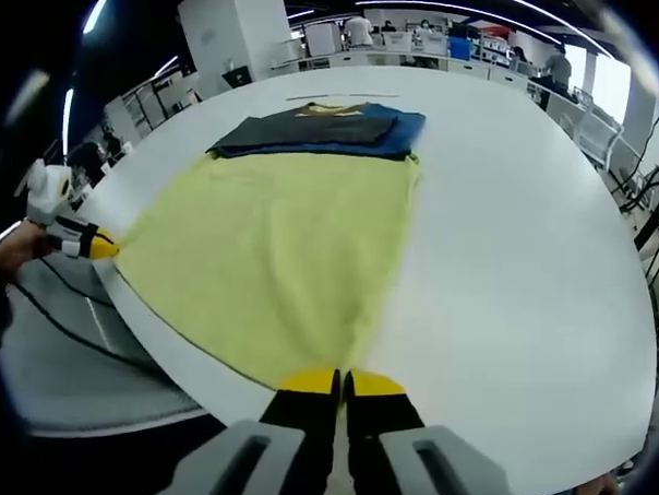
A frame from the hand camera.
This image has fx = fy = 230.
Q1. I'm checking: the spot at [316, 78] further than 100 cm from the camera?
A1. no

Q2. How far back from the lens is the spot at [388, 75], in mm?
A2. 584 mm

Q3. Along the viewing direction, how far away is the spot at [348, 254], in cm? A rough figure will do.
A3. 16 cm

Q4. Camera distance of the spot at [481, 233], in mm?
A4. 153 mm

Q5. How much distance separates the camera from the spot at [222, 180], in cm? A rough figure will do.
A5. 27 cm

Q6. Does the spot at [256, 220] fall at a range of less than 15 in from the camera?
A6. yes

